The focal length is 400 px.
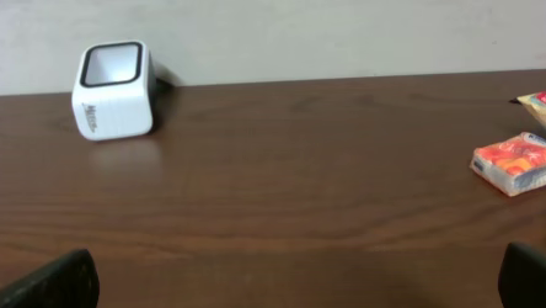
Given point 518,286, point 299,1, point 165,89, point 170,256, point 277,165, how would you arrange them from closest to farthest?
point 518,286 < point 170,256 < point 277,165 < point 299,1 < point 165,89

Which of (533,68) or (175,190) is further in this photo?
(533,68)

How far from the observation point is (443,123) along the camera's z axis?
45.9 centimetres

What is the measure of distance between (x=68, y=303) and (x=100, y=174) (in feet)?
1.23

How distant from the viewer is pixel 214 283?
30.1 centimetres

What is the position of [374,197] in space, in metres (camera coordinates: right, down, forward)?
(0.093, 0.040, 0.362)

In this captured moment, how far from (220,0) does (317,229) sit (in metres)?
0.36

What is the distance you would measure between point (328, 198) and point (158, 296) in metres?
0.17

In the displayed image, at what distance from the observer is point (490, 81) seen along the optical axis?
540 mm

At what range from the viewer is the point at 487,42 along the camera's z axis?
55.9 cm

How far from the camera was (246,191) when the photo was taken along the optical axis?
387 mm

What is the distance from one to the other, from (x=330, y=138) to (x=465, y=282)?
21.7cm

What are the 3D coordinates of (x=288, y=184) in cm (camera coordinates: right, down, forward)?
(1.6, 2.9, 39.1)

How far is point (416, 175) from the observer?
38.4 cm

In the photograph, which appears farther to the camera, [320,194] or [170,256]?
[320,194]

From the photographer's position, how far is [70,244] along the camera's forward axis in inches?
13.70

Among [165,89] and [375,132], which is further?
[165,89]

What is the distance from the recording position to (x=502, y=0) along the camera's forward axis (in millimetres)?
526

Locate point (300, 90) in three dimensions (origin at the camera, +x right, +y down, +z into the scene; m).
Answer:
(0.040, -0.090, 0.564)

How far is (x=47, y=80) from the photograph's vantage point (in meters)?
0.62

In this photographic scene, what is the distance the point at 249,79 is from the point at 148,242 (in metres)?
0.33

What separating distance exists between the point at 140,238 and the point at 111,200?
2.68 inches

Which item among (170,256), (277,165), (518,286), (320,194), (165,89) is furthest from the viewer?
(165,89)
